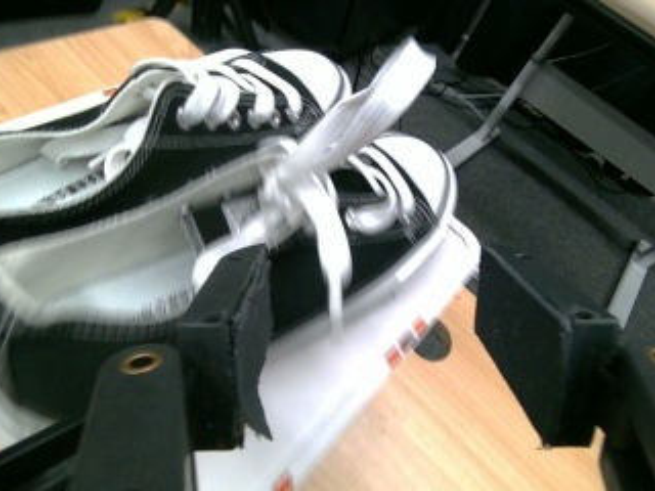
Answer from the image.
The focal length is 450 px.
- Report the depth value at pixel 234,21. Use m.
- approx. 1.33 m
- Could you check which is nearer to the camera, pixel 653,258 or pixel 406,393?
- pixel 406,393
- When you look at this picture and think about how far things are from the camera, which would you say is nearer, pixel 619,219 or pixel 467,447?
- pixel 467,447
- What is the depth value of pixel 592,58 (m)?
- approx. 1.56 m
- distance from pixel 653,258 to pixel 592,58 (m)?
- approx. 0.74 m
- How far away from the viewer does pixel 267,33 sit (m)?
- approx. 1.45 m
